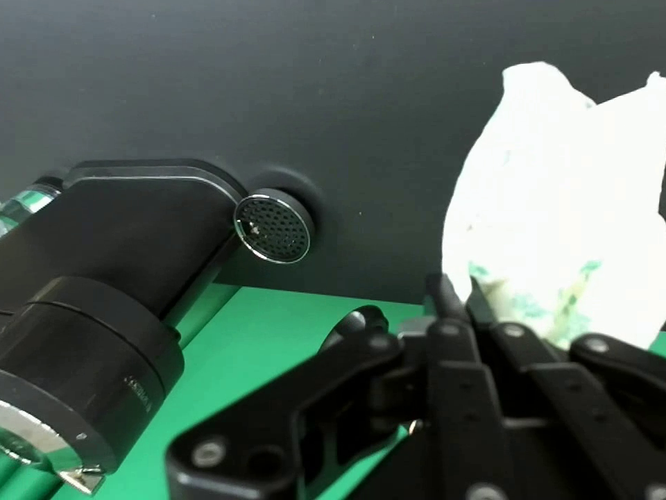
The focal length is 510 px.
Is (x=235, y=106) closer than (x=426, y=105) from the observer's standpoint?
No

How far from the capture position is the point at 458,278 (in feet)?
0.53

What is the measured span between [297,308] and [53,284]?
1.134ft

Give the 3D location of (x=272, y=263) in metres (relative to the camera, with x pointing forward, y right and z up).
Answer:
(0.639, -0.075, -0.017)

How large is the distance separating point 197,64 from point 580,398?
491mm

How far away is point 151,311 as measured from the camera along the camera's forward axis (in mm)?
428

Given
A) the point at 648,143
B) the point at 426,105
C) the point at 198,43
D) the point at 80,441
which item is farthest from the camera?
the point at 198,43

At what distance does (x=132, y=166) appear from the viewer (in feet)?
2.02

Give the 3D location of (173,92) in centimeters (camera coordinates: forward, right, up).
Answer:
(53.2, -16.3, 16.2)

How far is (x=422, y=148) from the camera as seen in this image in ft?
1.54

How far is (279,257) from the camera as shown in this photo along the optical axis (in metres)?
0.58

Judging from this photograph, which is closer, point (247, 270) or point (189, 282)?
point (189, 282)

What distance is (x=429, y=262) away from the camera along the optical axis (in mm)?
554

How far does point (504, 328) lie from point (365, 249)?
0.45 meters

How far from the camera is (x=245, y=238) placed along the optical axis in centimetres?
58.5

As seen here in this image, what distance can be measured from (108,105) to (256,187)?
0.18m

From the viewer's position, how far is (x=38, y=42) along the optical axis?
21.74 inches

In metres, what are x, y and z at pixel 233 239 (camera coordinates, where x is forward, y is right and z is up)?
(0.584, -0.112, 0.012)

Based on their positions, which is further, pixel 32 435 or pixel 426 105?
pixel 426 105

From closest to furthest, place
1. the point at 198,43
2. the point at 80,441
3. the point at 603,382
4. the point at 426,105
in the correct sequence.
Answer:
the point at 603,382, the point at 80,441, the point at 426,105, the point at 198,43

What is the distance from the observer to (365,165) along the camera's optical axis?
1.656 ft

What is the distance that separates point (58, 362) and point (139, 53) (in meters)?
0.31

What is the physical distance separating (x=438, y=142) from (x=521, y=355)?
37.2 centimetres
